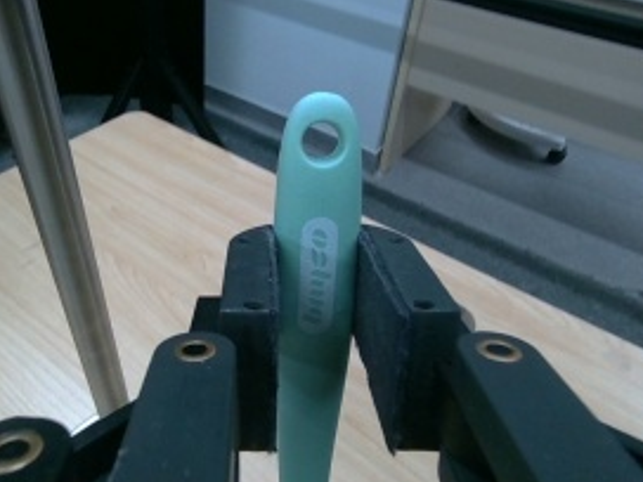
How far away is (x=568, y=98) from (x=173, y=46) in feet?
3.883

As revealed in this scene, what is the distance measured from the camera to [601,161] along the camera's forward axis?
1918 mm

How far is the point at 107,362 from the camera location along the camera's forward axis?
0.246 m

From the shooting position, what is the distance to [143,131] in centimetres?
71.7

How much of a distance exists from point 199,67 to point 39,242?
128.9 cm

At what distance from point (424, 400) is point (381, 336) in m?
0.012

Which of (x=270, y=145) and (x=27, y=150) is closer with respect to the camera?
(x=27, y=150)

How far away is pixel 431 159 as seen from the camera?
1.821 meters

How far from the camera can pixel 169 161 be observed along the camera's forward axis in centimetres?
66.8

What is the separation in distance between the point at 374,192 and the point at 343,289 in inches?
61.54

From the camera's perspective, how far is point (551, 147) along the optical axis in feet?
6.038

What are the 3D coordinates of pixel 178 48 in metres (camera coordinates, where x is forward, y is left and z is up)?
(1.656, 0.475, 0.640)

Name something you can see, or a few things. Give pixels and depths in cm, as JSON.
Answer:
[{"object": "green spatula", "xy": [315, 296], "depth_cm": 10.6}]

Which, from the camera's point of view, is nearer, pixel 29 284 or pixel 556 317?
pixel 29 284

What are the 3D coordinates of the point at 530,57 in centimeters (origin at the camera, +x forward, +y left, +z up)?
(131.9, -51.4, 45.4)

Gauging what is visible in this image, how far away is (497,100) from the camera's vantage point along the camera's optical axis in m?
1.415

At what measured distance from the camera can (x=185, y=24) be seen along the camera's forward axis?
160.3cm

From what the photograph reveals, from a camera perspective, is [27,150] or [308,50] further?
[308,50]
